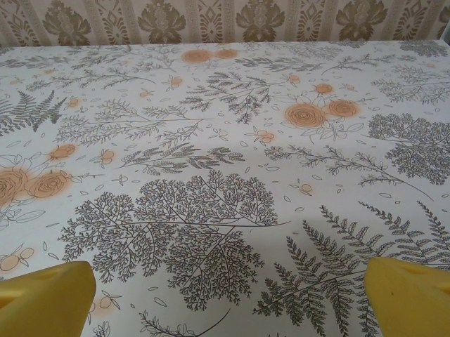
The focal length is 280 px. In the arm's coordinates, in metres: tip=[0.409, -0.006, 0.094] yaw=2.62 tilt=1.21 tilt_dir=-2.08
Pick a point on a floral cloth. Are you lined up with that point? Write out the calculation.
Floral cloth: at (155, 161)
Going straight down, the gripper lands at: (235, 332)
Gap right in the image: about -0.066 m
Gap up in the image: about 0.134 m
Image right, in the arm's axes = (cos(yaw), sin(yaw)) = (cos(2.62), sin(2.62)) = (-0.867, 0.498)
Image up, in the arm's axes = (-sin(yaw), cos(yaw)) = (-0.498, -0.867)
Move = gap right * image right + gap up * image up = -0.066 * (-0.867, 0.498) + 0.134 * (-0.498, -0.867) = (-0.010, -0.149) m
New position = tip + move = (0.409, -0.006) + (-0.010, -0.149) = (0.399, -0.155) m
Length of the move = sqrt((-0.010)^2 + (-0.149)^2) = 0.149 m
Lined up (within 0.02 m)? 0.149 >= 0.02, so no
